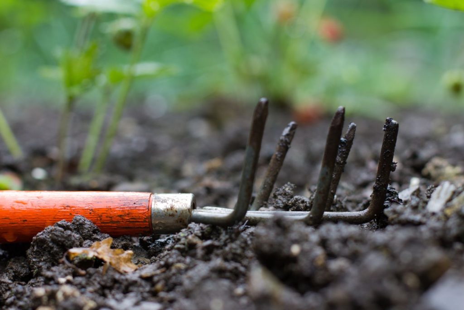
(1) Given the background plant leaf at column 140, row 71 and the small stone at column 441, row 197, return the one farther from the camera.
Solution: the background plant leaf
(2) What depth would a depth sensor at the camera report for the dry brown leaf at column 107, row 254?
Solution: 33.7 centimeters
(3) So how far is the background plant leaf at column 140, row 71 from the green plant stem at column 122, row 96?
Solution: 2.5 centimeters
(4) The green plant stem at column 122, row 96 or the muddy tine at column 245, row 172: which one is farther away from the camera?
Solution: the green plant stem
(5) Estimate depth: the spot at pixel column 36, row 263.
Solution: 33.9 centimeters
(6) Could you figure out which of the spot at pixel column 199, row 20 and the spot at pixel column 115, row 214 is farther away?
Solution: the spot at pixel column 199, row 20
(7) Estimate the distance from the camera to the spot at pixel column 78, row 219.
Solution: 34.5 centimeters
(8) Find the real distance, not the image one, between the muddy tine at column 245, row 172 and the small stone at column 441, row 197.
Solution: 10.1 centimeters
